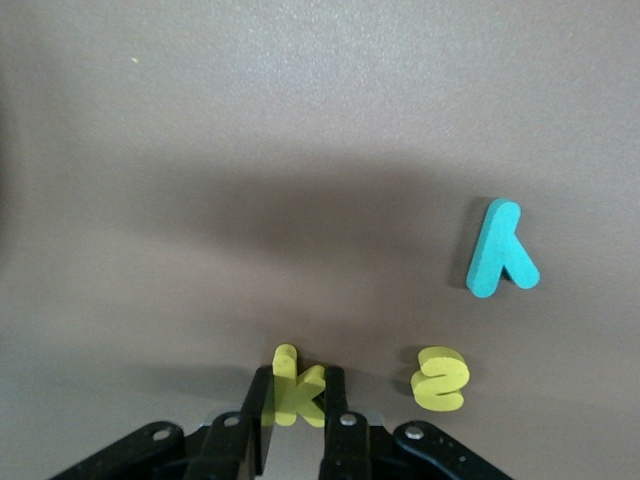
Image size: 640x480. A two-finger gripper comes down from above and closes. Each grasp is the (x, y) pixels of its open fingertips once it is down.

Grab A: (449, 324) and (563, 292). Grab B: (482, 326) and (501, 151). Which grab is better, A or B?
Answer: B

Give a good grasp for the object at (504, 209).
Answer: [[484, 151], [513, 324]]

